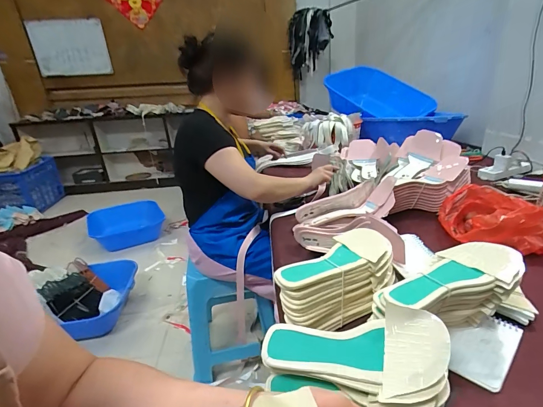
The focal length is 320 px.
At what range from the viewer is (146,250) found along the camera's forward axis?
2263 millimetres

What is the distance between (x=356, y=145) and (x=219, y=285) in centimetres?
71.7

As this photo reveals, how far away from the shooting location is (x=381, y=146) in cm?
116.4

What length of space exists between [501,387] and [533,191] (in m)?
0.812

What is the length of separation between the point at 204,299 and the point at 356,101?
1.336 metres

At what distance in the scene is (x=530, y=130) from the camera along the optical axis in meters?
1.188

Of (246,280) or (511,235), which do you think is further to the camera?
(246,280)

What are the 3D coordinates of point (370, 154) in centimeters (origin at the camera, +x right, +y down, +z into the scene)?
(37.4, -18.3, 118.9)

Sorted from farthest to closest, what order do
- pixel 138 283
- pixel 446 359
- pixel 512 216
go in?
pixel 138 283 → pixel 512 216 → pixel 446 359

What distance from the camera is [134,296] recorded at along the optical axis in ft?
5.847

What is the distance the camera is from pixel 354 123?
1506 millimetres

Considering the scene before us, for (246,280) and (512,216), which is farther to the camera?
(246,280)

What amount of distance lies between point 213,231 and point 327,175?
0.407 metres

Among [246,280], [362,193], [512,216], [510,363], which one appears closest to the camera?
[510,363]

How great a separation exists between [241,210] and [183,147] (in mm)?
297

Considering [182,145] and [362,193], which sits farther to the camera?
[182,145]

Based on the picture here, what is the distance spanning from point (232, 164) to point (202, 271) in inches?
16.95

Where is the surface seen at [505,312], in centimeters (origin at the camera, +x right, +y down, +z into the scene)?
(39.3, 18.3, 49.8)

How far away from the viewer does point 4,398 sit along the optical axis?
0.189 metres

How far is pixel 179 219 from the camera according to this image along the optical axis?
2626 millimetres

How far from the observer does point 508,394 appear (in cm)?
38.5

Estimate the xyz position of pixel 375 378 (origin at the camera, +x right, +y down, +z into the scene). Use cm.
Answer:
(12.4, 20.9, 36.2)

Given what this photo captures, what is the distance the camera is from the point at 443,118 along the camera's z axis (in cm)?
148.9
